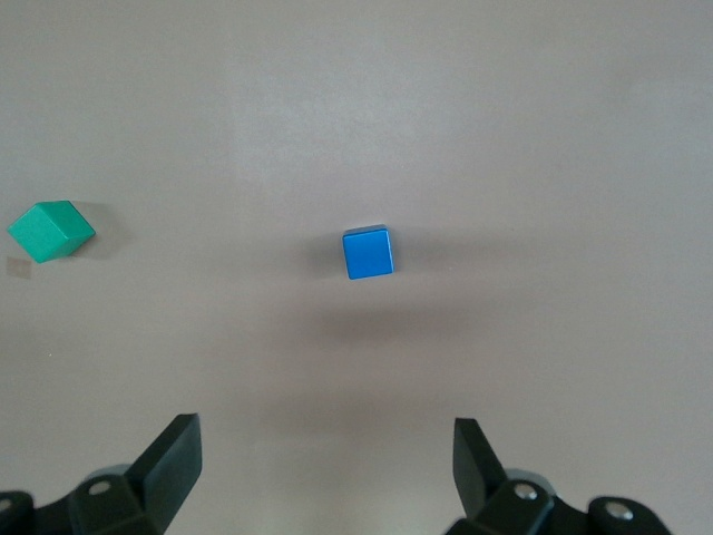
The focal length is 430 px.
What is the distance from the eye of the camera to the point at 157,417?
56.4cm

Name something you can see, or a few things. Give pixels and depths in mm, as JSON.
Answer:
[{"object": "green cube", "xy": [50, 231], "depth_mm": 468}, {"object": "blue cube", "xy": [367, 252], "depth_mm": 464}]

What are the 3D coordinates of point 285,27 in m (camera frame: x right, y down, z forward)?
(-0.080, -0.263, 0.465)

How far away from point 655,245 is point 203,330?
559mm

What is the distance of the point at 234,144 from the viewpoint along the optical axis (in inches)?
19.35

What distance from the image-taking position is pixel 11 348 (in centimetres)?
54.7

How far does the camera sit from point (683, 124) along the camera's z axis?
0.48 meters

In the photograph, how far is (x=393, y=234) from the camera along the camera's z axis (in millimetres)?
510

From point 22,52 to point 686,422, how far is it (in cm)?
91.5

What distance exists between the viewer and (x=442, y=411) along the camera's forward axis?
556 mm

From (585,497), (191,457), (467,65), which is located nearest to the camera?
(191,457)

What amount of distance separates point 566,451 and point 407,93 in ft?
1.64

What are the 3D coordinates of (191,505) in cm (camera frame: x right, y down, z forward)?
(-23.3, 32.7, 59.1)

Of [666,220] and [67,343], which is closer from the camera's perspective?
[666,220]

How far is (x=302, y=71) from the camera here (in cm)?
47.4

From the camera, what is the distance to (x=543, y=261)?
0.51m

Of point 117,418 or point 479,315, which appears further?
point 117,418

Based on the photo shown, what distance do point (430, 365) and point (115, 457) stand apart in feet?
1.45
